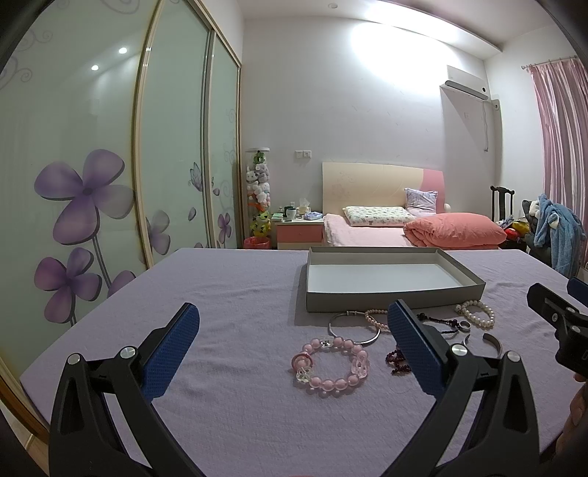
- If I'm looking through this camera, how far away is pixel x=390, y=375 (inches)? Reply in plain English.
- Seen from the camera, pixel x=390, y=375 lies at a depth of 7.6 in.
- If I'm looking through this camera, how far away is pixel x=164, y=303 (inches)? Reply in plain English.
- Seen from the camera, pixel x=164, y=303 lies at a depth of 12.8 in.
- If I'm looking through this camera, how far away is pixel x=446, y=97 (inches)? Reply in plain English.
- Seen from the camera, pixel x=446, y=97 lies at a depth of 75.7 in.
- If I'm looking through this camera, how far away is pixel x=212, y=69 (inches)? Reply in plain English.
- Seen from the camera, pixel x=212, y=69 lies at a depth of 53.0 in.
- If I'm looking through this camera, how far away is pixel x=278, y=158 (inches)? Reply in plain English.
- Seen from the camera, pixel x=278, y=158 lies at a depth of 89.9 in.
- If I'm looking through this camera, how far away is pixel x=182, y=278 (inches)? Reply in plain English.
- Seen from the camera, pixel x=182, y=278 lies at a depth of 16.6 in.
